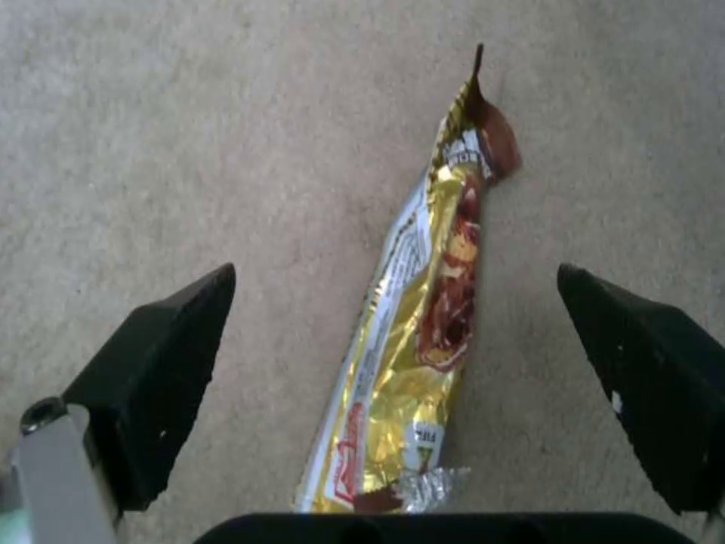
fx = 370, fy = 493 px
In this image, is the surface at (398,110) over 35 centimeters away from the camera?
No.
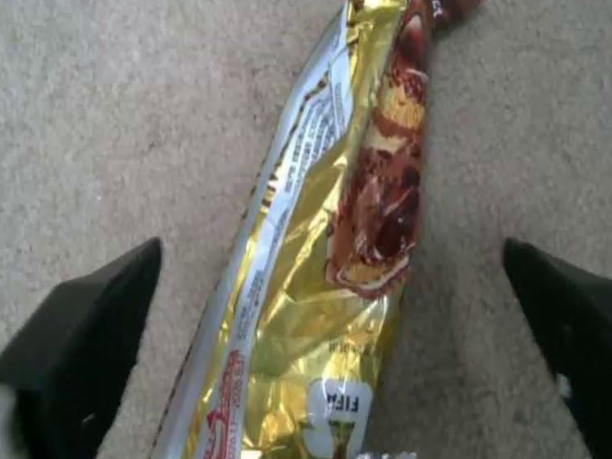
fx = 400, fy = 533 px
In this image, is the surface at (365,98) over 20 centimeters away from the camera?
No.
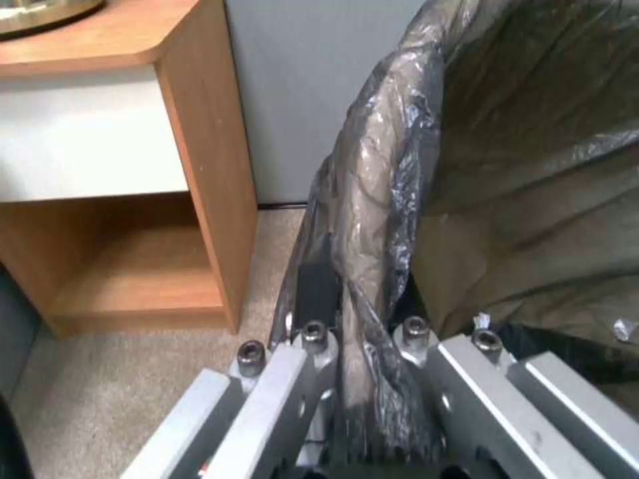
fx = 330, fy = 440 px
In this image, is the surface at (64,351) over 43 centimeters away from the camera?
Yes.
